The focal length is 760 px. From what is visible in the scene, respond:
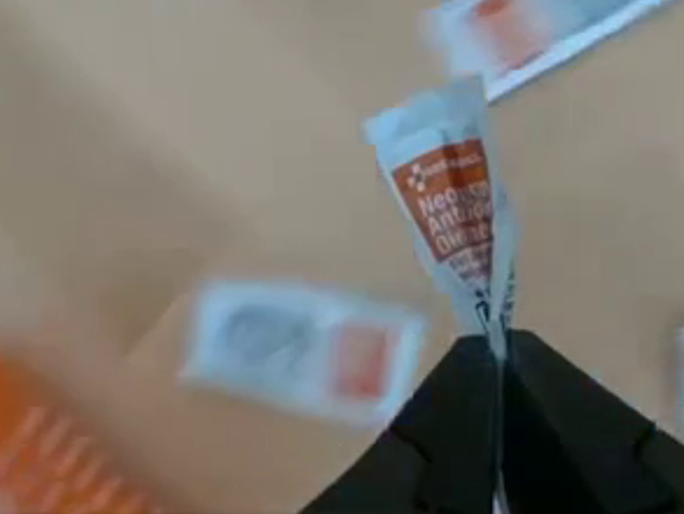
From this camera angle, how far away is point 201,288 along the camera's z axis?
219mm

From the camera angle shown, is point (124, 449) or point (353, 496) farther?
point (124, 449)

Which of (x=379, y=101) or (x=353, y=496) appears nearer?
(x=353, y=496)

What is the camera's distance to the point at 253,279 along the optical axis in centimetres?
21.6

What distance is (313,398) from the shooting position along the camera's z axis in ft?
0.704

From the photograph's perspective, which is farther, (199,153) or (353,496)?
(199,153)

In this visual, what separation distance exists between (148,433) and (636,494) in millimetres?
185

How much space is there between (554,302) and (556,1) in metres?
0.081

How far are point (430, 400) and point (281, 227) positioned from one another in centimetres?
13.8

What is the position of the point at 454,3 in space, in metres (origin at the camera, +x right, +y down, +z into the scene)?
(0.031, -0.069, 0.201)

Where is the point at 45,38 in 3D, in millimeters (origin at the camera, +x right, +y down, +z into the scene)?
(-84, -62, 221)

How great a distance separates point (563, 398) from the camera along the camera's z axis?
0.262 feet

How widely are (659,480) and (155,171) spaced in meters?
0.181

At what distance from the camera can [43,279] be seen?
22.6 cm

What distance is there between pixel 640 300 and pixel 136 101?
0.151 metres

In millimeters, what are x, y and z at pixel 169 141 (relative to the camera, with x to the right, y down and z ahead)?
(-48, -33, 217)

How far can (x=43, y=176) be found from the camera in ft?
0.736

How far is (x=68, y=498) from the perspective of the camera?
0.637 feet

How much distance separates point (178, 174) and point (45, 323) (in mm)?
59

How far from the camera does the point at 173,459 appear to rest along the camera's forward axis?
223 millimetres

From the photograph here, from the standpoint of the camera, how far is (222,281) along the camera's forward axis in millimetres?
218
